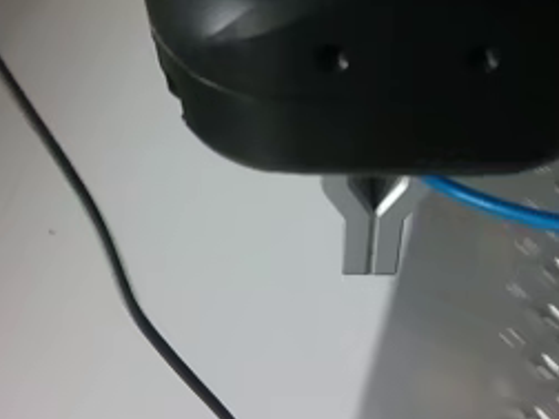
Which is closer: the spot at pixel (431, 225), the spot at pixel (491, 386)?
spot at pixel (491, 386)

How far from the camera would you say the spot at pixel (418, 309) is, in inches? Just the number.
10.3

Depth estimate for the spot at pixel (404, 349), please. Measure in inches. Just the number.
10.0

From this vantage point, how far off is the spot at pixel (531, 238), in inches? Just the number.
10.3

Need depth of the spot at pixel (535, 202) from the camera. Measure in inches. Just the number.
10.7

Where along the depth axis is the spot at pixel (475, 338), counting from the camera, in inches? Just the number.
9.7

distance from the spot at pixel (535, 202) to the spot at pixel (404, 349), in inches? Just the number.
3.2

